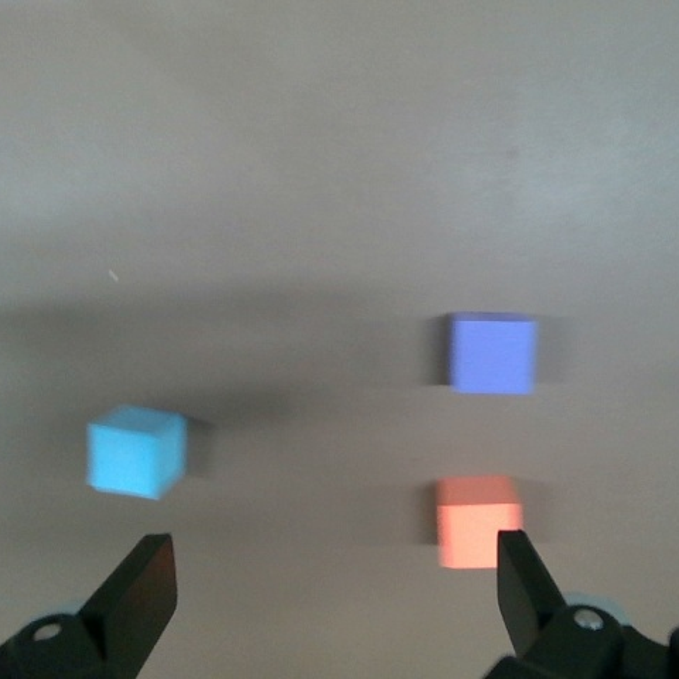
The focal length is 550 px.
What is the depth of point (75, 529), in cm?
56.9
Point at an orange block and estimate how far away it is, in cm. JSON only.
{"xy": [477, 505], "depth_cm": 46.8}
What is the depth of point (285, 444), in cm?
53.1
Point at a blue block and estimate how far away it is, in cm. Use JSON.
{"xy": [137, 444], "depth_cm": 47.7}
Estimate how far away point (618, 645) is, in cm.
9.8
